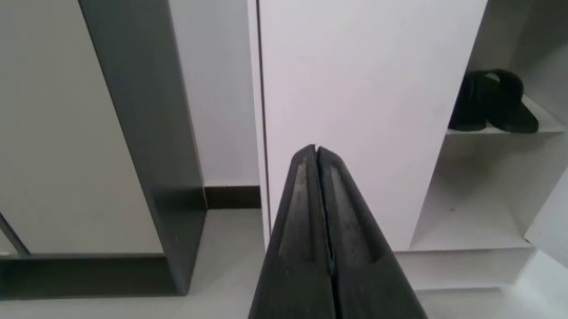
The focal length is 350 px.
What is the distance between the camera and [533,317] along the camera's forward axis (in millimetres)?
672

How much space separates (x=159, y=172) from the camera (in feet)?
1.90

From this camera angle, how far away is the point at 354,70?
16.51 inches

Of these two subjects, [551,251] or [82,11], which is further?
[551,251]

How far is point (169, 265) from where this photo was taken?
649mm

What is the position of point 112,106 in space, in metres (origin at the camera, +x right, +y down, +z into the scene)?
(-0.217, -0.066, 0.447)

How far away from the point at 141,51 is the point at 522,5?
66.2 cm

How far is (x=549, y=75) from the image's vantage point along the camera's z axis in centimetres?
59.4

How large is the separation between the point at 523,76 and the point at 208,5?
0.60 meters

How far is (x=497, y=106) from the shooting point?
1.926 ft

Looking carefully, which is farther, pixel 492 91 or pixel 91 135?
pixel 492 91

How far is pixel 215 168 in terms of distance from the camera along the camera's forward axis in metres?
0.85

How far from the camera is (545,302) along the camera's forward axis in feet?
2.25

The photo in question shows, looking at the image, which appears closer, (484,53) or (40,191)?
(40,191)

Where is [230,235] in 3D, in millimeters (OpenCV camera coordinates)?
(-130, 180, 834)

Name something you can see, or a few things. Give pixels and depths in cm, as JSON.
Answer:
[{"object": "black slippers", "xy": [495, 99], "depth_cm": 60.2}, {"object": "floor", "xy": [228, 254], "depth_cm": 79.9}]

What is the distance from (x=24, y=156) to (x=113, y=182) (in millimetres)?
120

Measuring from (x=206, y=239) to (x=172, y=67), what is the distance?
399mm
